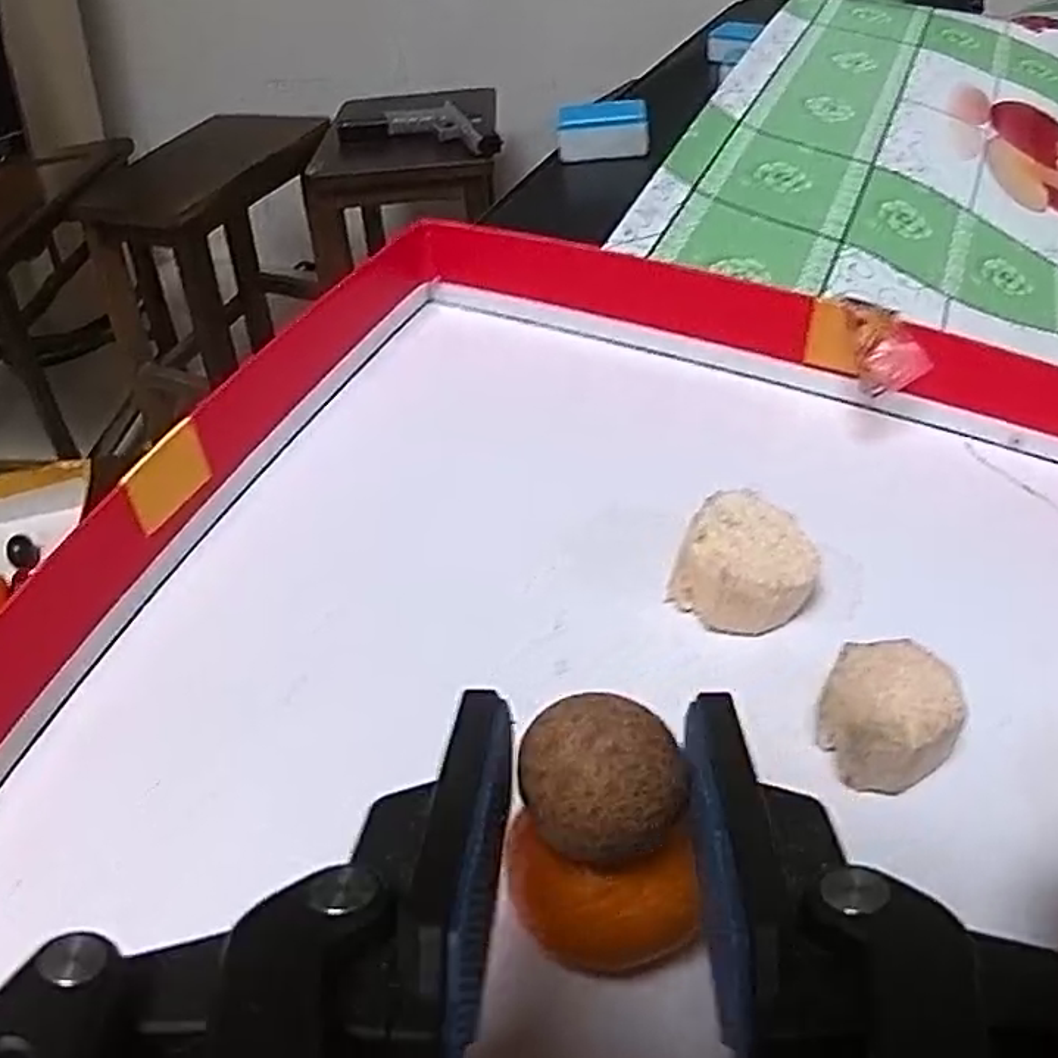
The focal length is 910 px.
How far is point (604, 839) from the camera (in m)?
0.109
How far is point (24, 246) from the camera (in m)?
1.091
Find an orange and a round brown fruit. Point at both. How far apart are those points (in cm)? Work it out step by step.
Orange: pixel (618, 918), depth ≈ 11.5 cm
Round brown fruit: pixel (602, 773), depth ≈ 10.7 cm
Difference in the image plane ≈ 2.5 cm
Depth difference = 11.5 - 10.7 = 0.8 cm
Straight-line distance = √(difference in the image plane² + depth difference²) = √(2.5² + 0.8²) = 2.6 cm
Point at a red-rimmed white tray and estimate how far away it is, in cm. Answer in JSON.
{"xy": [446, 487], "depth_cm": 22.0}
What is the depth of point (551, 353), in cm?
26.6
